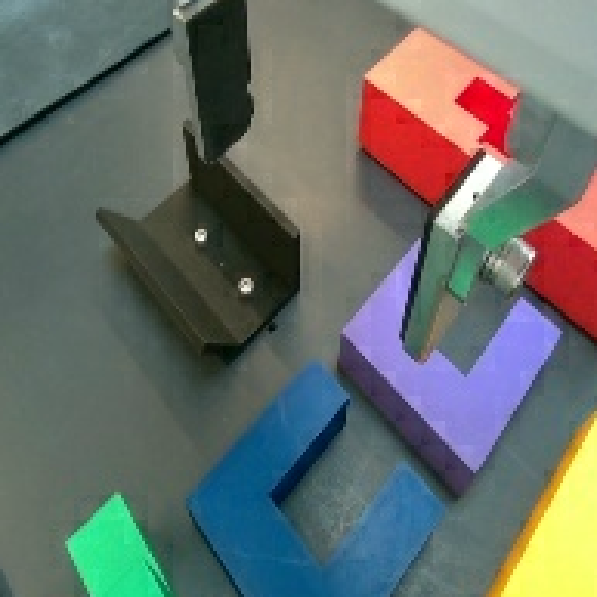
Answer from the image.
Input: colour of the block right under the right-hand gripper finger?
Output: purple
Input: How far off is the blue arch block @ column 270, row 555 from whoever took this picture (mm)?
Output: 241 mm
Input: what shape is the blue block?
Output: U-shaped
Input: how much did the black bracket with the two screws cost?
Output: Can't tell its cost from a photo.
